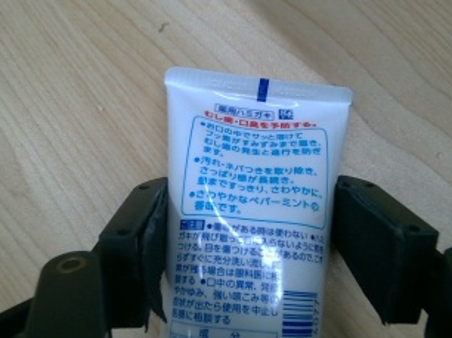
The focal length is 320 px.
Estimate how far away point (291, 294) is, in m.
0.079
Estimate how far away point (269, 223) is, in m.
0.082
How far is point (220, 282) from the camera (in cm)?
7.9
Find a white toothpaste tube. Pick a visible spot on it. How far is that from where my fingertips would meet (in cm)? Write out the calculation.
Where the fingertips would meet: pixel (252, 201), depth ≈ 11.2 cm
White toothpaste tube: pixel (256, 129), depth ≈ 8.7 cm
Forward = object depth - fingertip depth = 8.7 - 11.2 = -2.5 cm
Right of the fingertips ≈ -0.1 cm
Down from the fingertips ≈ -2.1 cm
Straight-line distance = √(forward² + right² + down²) = √((-2.5)² + (-0.1)² + (-2.1)²) = 3.3 cm
